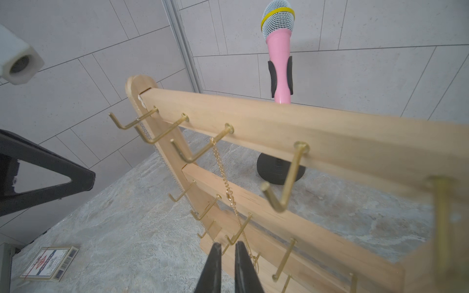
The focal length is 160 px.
**Question:** Side offset from my fingertips to the pink microphone at (279, 13)?
A. left: 7.5 cm
B. right: 7.5 cm
**Answer:** B. right: 7.5 cm

**Question:** Give me the fingertip distance to the hook at (302, 147).
A. 3.2 cm
B. 6.7 cm
**Answer:** B. 6.7 cm

**Question:** how far do the fingers have to go forward to get to the pink microphone at (279, 13)
A. 24.3 cm
B. 12.9 cm
C. 3.7 cm
D. 6.9 cm
**Answer:** A. 24.3 cm

